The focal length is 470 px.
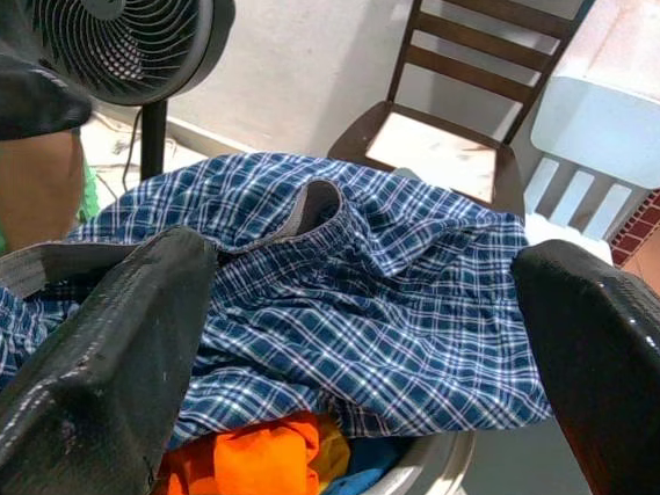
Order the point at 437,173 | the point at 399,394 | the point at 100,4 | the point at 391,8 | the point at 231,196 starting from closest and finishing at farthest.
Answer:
the point at 399,394, the point at 231,196, the point at 100,4, the point at 437,173, the point at 391,8

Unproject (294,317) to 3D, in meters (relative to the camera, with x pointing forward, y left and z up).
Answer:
(0.328, 0.025, -0.048)

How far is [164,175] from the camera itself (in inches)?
16.43

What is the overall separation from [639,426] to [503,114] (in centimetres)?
127.0

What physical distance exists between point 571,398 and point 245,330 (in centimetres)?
24.8

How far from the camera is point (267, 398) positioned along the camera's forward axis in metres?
0.280

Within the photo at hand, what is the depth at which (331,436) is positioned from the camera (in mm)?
314

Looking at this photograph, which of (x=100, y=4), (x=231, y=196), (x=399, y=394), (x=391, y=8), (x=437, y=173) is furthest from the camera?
(x=391, y=8)

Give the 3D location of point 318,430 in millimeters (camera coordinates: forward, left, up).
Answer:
(307, 8, -118)

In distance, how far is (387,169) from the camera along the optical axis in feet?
3.073

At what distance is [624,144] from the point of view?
1.113 m

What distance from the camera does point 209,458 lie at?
26.8 cm

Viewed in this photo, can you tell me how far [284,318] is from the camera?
326 mm

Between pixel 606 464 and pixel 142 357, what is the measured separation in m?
0.073

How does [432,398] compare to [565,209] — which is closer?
[432,398]

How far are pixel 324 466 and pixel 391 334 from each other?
0.344 ft

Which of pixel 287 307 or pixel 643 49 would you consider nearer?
pixel 287 307

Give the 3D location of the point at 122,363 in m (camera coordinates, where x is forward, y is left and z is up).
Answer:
(0.063, 0.028, -0.015)

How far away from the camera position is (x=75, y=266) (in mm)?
342

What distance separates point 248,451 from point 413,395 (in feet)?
0.352

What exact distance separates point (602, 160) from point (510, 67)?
31.4 cm

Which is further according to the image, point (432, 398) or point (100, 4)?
point (100, 4)

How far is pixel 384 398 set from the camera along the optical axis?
29.7cm
